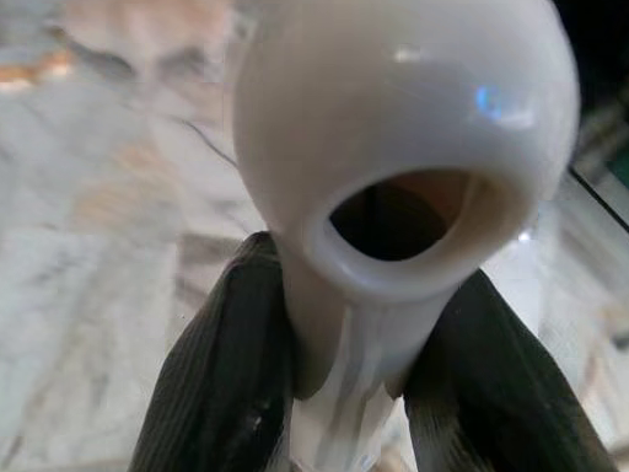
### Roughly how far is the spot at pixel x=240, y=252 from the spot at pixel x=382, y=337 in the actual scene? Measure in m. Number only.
0.029

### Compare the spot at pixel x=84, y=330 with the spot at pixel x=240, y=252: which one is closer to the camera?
spot at pixel x=240, y=252

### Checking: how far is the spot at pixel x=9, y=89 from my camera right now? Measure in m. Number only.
1.014

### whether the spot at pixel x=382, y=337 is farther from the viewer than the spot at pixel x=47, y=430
Nope

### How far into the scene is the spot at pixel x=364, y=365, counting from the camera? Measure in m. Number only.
0.070

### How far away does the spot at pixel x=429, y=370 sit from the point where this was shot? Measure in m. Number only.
0.068

